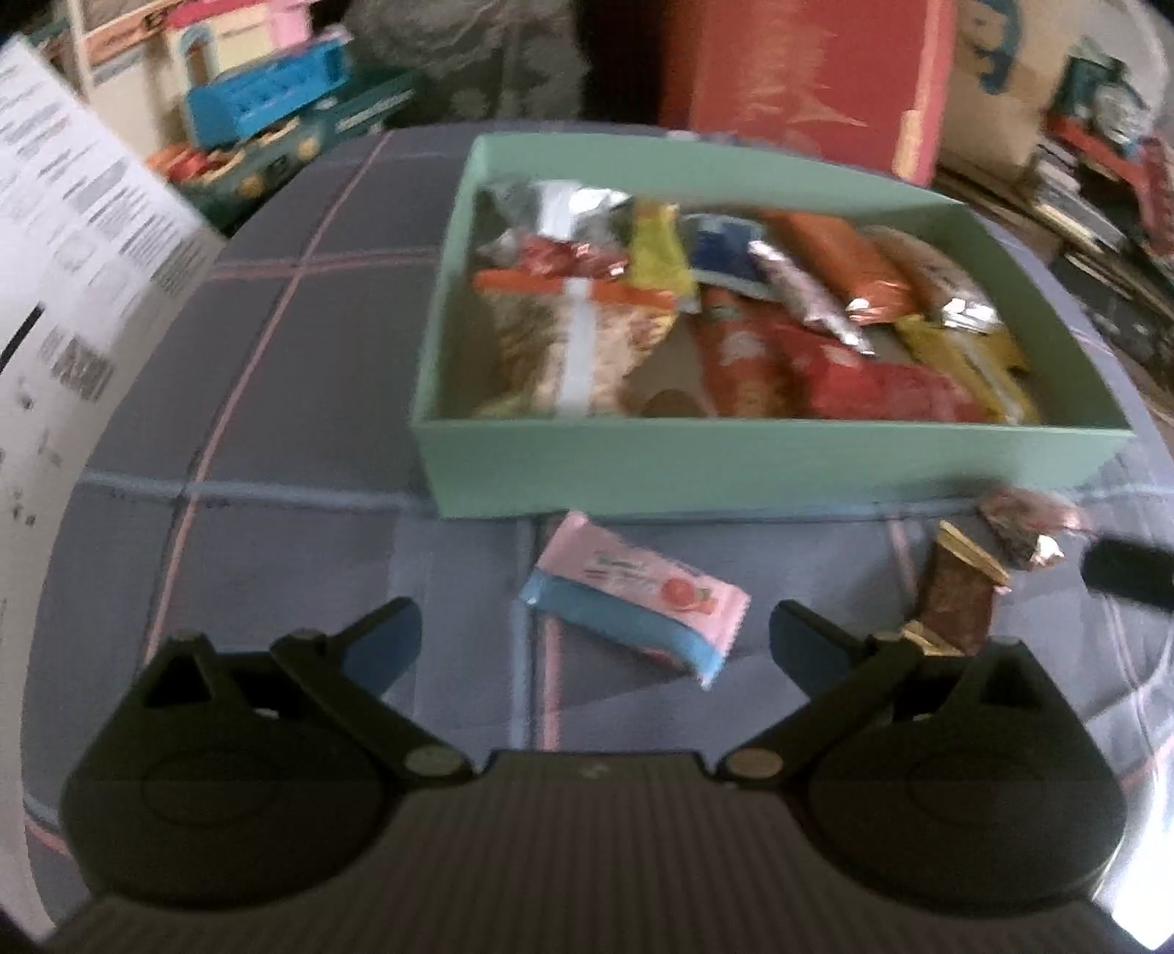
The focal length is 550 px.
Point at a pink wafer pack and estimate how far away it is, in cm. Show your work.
Location: (639, 599)
Endpoints: (541, 553), (733, 644)
Size in pixels = sqrt((733 - 541)^2 + (644 - 553)^2) = 212 px
Physical size: about 7.5 cm
Depth = focal length * physical size / size in pixels = 550 * 7.5 / 212 = 19.5 cm
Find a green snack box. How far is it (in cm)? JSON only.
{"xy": [734, 470], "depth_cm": 19.1}
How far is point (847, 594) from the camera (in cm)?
19.8
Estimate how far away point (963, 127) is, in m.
0.513
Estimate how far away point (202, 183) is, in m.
0.462
